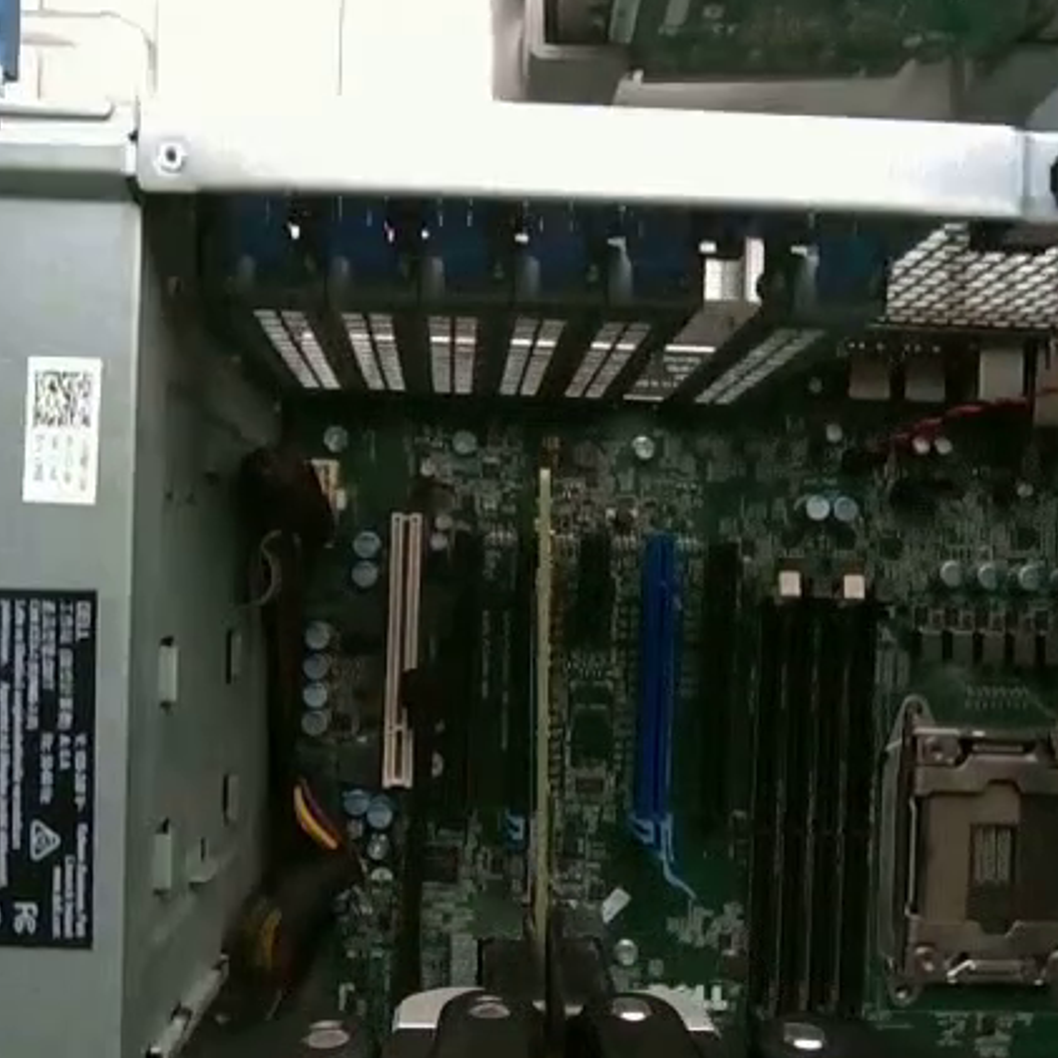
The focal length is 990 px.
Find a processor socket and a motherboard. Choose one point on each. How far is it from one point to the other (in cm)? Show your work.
Processor socket: at (993, 898), depth ≈ 32.6 cm
Motherboard: at (843, 692), depth ≈ 32.6 cm
Difference across the image ≈ 8.5 cm
Depth difference = 32.6 - 32.6 = 0.0 cm
Distance = √(difference across the image² + depth difference²) = √(8.5² + 0.0²) = 8.5 cm
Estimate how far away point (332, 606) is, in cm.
32.3
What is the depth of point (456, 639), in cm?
32.2
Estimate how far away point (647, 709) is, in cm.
31.9
